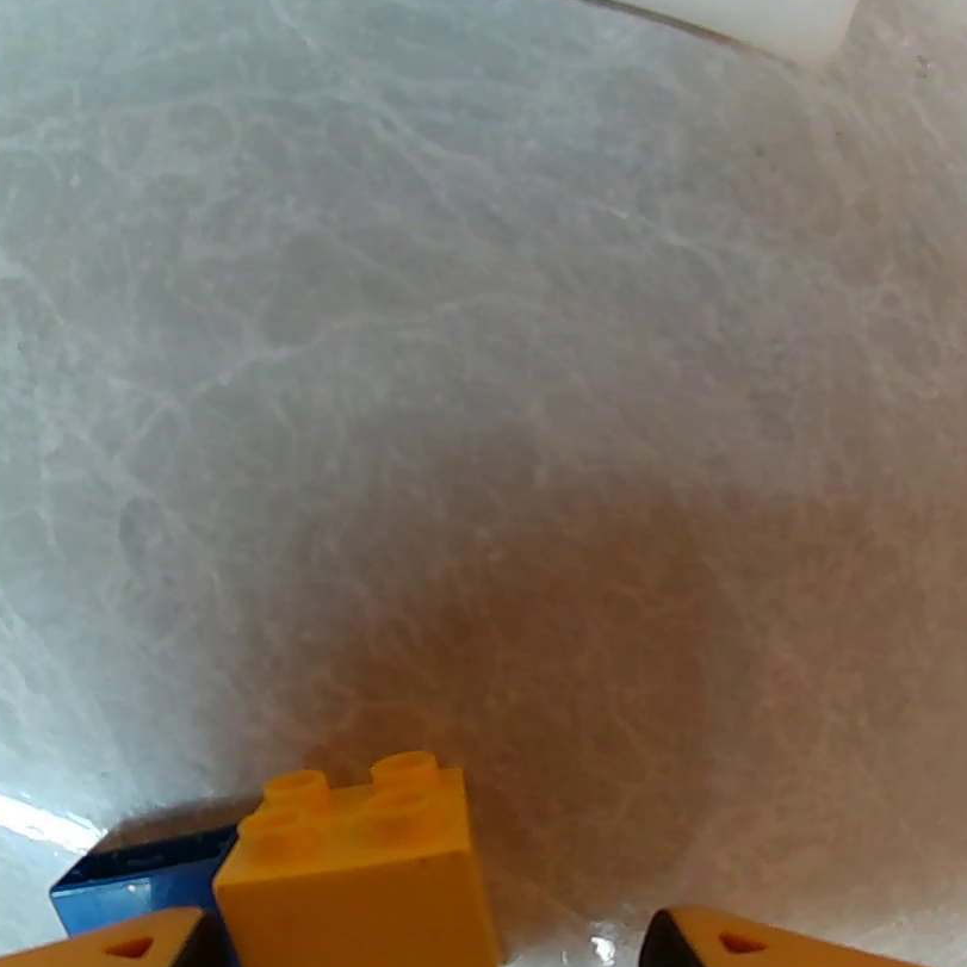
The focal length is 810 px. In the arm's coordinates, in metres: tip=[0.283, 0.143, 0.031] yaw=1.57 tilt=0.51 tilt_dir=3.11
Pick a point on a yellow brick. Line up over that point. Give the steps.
Yellow brick: pixel (351, 897)
Going straight down, the gripper lands at: (431, 926)
Offset right in the image ≈ -0.009 m
Offset up in the image ≈ 0.006 m
Image right, in the arm's axes = (cos(yaw), sin(yaw)) = (cos(1.57), sin(1.57)) = (0.001, 1.000)
Image up, in the arm's axes = (-sin(yaw), cos(yaw)) = (-1.000, 0.001)
Move = offset right × image right + offset up × image up = -0.009 × (0.001, 1.000) + 0.006 × (-1.000, 0.001) = (-0.006, -0.009) m
New position = tip + move = (0.283, 0.143) + (-0.006, -0.009) = (0.277, 0.134) m
Length of the move = √((-0.006)² + (-0.009)²) = 0.011 m
Lined up to begin with (within 0.02 m)? 0.011 < 0.02, so yes
